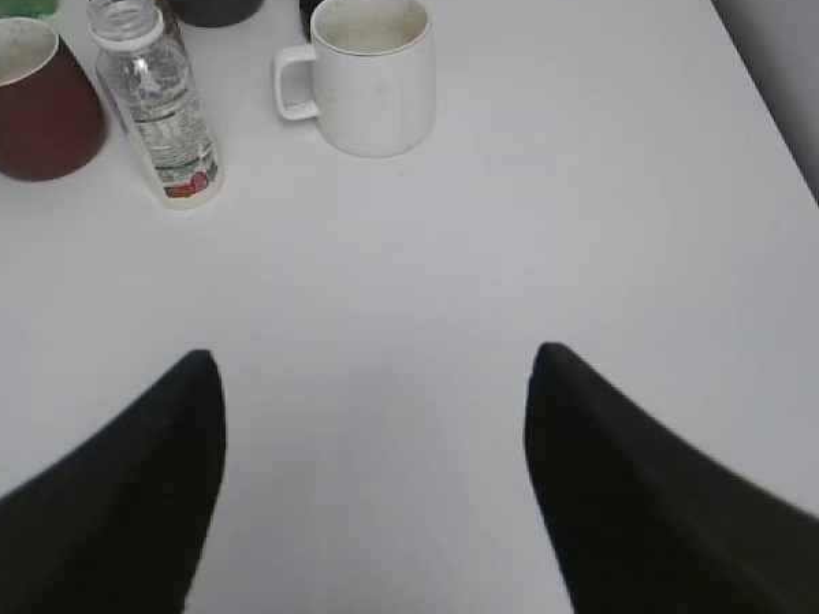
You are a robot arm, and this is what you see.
the milk lateral side = left
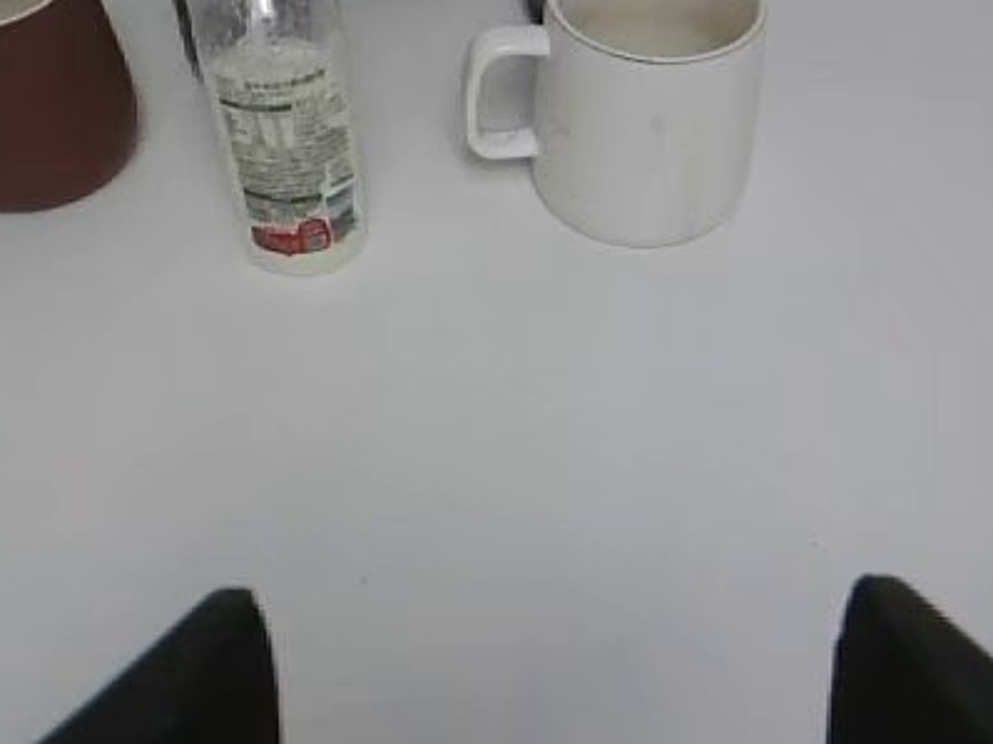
the milk lateral side = left
